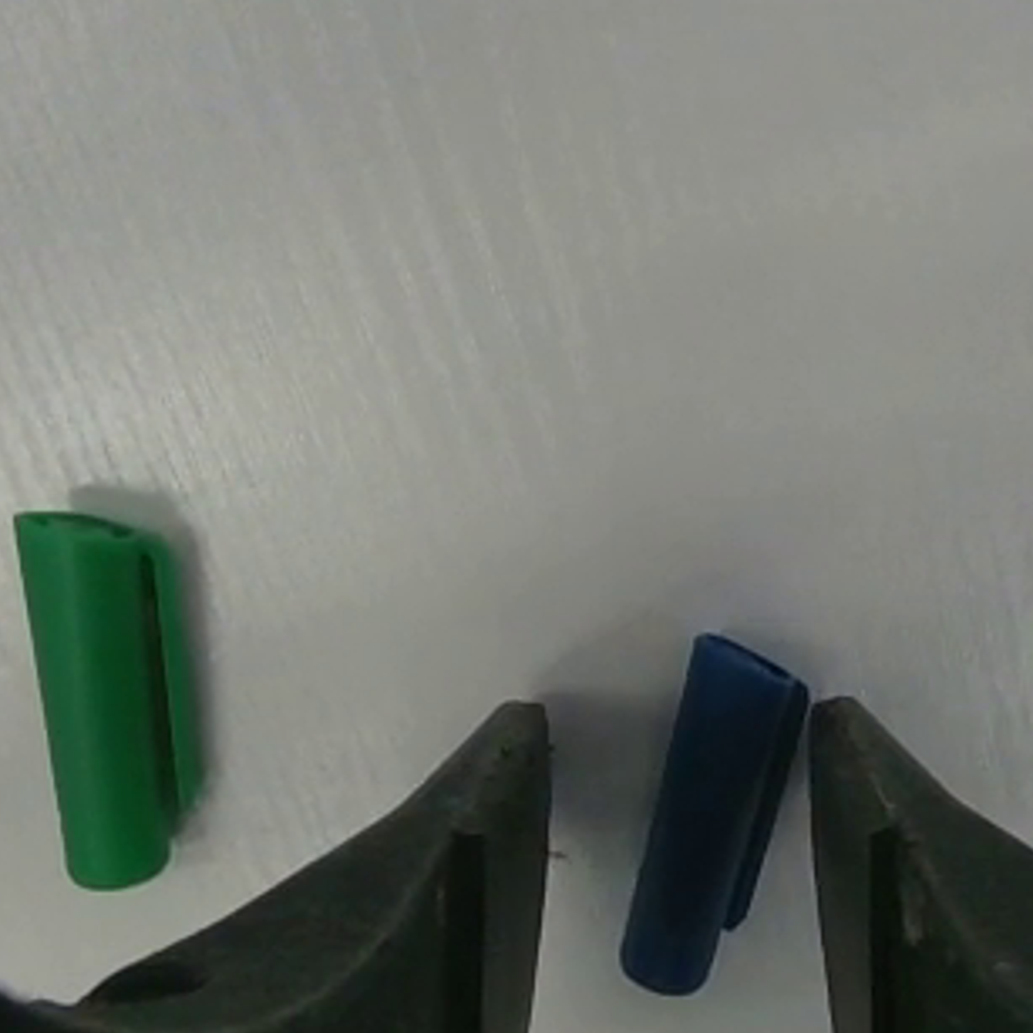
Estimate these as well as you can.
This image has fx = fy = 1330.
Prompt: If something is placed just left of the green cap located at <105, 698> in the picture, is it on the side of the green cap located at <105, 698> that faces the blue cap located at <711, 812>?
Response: No.

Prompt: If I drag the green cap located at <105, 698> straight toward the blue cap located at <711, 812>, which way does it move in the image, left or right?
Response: Right.

